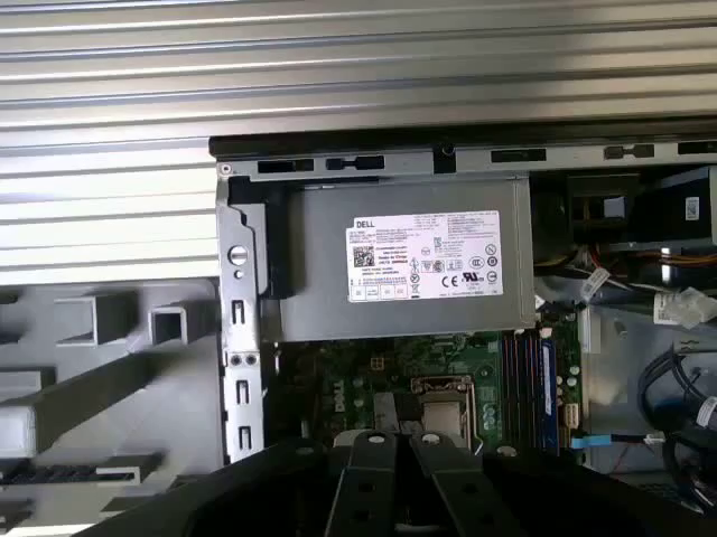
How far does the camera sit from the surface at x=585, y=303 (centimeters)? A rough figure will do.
37
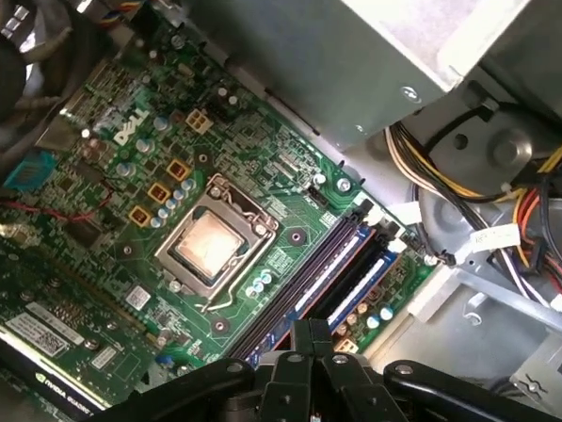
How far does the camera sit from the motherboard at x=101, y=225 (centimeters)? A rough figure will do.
23
